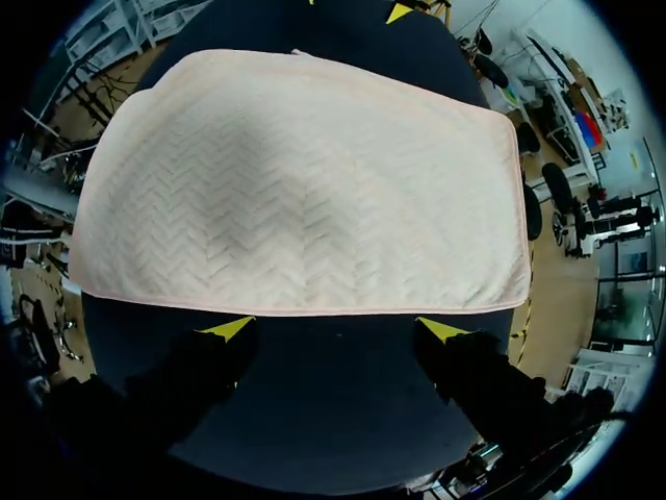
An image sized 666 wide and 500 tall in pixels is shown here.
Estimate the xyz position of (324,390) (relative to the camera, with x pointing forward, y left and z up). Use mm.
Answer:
(201, 15, -153)

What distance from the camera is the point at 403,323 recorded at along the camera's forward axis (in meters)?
0.223

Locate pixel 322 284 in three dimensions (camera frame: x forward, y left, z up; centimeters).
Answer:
(21.0, 1.5, -3.5)

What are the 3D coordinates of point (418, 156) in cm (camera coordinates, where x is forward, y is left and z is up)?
(24.6, -10.2, 11.5)

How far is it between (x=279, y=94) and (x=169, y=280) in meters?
0.262

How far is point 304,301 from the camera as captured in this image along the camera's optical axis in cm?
20.5

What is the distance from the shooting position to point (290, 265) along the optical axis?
0.208 m

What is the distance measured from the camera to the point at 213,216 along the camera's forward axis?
0.658 ft

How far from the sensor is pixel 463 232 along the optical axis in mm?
244

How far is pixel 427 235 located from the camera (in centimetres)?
23.5

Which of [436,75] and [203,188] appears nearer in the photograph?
[203,188]

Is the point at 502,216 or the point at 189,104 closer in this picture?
the point at 189,104

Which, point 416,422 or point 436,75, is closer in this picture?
point 416,422

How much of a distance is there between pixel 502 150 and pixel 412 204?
0.224 m

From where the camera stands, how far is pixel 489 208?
0.842 ft

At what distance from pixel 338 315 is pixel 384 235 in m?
0.094

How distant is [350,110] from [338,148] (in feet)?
0.205

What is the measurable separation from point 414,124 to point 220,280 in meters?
0.303

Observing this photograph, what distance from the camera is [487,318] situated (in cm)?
24.5

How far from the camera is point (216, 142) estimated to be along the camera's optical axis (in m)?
0.210

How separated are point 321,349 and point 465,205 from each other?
0.811ft
